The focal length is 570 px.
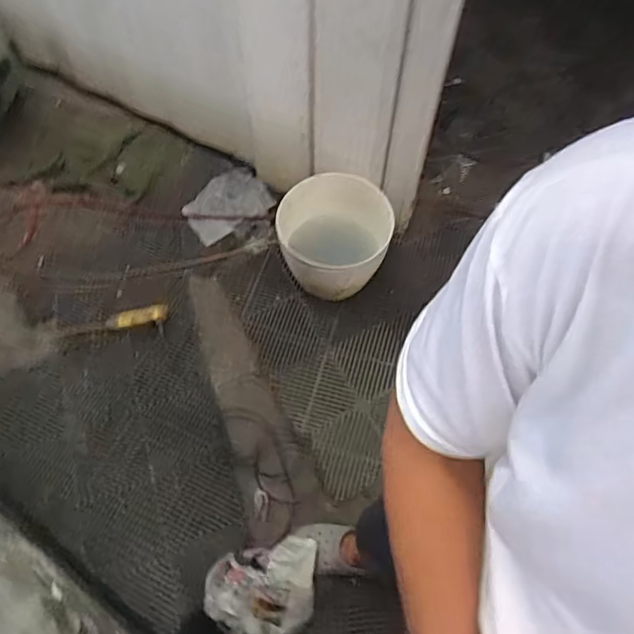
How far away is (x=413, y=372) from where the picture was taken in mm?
415

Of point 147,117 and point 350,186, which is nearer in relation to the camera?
point 350,186

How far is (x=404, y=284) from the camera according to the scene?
69.99 inches

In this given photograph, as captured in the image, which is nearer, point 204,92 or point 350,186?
point 350,186

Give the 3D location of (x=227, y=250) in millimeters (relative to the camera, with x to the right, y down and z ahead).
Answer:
(-298, -220, 1870)

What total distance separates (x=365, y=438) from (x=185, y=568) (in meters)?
0.556

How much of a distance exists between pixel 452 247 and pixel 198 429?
3.098 ft

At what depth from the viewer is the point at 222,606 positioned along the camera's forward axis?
4.507 feet

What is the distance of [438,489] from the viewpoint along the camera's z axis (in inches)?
18.53

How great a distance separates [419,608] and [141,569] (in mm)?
1133

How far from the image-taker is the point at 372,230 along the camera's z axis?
5.791 ft

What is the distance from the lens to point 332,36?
128.0 cm

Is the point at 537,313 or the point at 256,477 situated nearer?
the point at 537,313

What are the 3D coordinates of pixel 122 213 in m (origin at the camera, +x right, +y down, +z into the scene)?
(-0.669, -0.358, 1.919)

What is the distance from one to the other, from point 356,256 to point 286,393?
0.485 m

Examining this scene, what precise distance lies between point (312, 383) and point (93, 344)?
65.9cm

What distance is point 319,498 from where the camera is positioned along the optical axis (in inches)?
59.47

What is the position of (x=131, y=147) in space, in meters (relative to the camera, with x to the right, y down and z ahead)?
(-0.700, -0.643, 2.092)

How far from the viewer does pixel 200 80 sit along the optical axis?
1.766m

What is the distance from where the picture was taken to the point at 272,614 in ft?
4.415

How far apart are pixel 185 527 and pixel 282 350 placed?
543 millimetres

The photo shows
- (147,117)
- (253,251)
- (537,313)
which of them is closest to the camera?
(537,313)

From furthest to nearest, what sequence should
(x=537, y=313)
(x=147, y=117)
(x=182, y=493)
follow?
(x=147, y=117) → (x=182, y=493) → (x=537, y=313)
